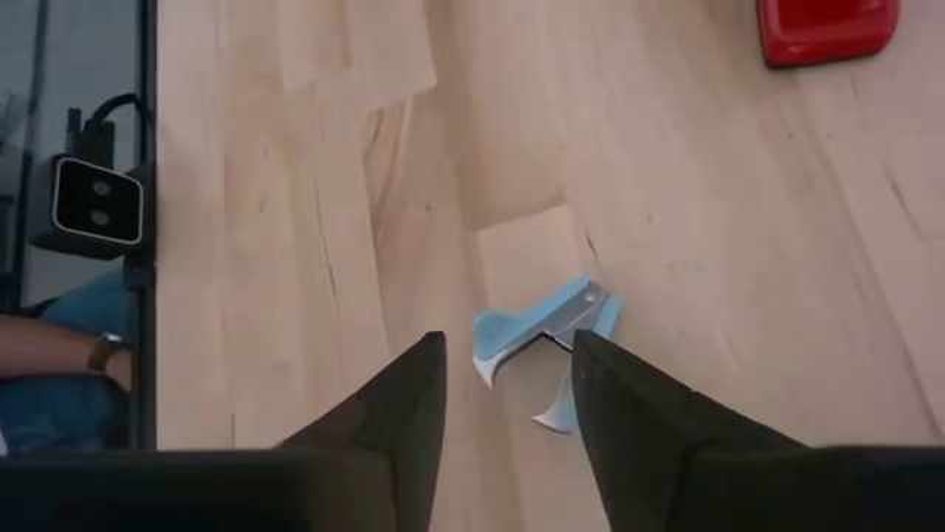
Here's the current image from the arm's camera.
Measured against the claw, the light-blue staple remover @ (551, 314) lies right.
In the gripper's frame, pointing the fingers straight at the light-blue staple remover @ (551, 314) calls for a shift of 2.0 cm to the right and 2.1 cm down.
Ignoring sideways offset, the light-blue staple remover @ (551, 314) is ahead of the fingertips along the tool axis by 6.3 cm.
